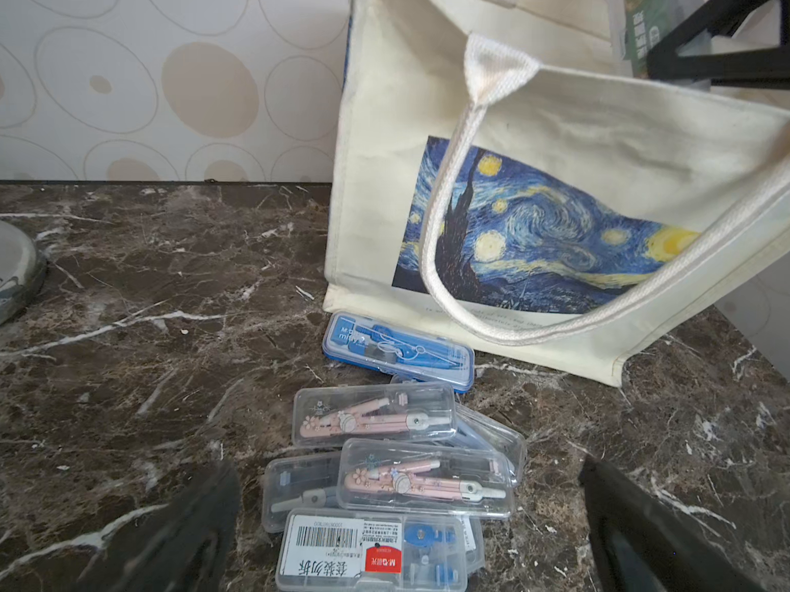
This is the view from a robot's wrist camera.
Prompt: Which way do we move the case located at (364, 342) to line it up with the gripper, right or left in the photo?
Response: Right

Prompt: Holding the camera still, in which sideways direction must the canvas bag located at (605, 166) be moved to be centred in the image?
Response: Left

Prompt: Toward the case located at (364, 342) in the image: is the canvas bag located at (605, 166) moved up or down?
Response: Down

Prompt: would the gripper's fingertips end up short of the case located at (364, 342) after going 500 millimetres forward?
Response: No

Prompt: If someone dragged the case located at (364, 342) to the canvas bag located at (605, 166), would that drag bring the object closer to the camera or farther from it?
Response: Closer

